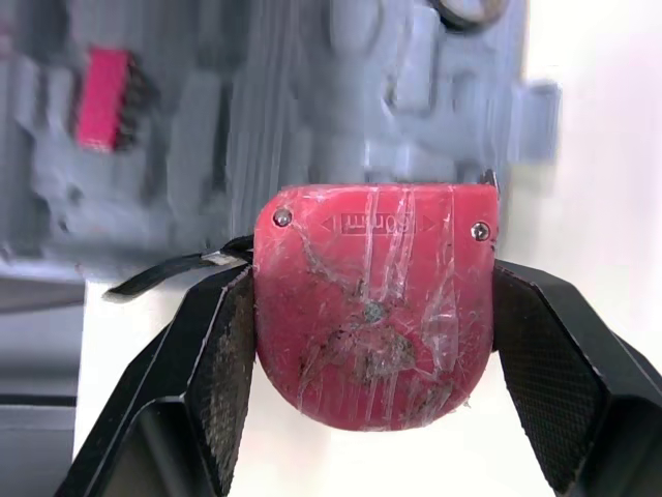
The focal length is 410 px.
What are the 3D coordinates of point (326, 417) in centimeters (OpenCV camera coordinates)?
(-0.1, 3.7, 8.9)

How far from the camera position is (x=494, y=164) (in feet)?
0.685

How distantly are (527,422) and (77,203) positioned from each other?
0.205 meters

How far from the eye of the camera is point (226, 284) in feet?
0.256

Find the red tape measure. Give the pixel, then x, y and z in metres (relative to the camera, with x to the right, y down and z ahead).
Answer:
(369, 309), at (0.008, 0.013, 0.087)

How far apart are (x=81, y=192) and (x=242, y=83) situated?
9.3 cm

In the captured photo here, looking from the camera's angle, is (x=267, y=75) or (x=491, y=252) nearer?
(x=491, y=252)

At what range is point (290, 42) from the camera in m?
0.193

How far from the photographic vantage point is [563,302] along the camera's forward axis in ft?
0.227

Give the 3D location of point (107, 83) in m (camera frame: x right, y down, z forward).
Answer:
(-0.103, -0.076, 0.184)

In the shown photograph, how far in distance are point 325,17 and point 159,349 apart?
192mm

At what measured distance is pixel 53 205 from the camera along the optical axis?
191mm

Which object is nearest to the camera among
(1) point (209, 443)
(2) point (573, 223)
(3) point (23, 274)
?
(1) point (209, 443)

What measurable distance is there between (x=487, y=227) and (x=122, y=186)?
0.172 m

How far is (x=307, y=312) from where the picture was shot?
0.089 m

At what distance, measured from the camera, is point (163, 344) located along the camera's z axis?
0.064 meters

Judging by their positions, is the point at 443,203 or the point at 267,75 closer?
the point at 443,203

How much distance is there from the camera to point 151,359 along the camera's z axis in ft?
0.203
